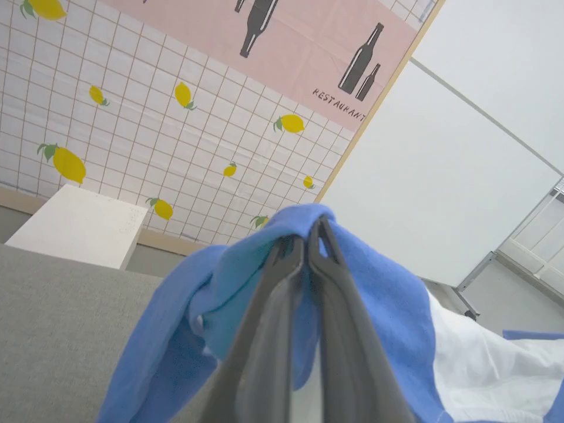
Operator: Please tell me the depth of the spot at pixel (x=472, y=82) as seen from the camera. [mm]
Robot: 1008 millimetres
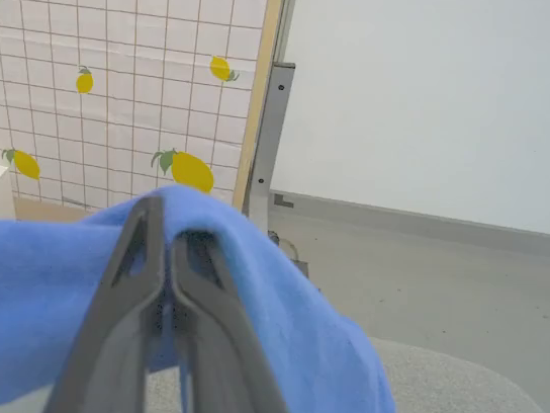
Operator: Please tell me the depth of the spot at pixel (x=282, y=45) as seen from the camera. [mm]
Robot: 910 millimetres
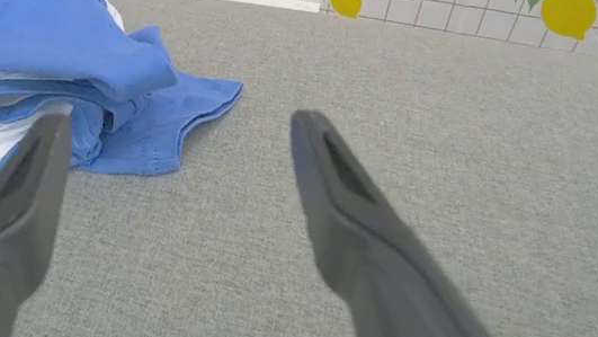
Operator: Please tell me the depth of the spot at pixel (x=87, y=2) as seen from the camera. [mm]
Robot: 282 millimetres
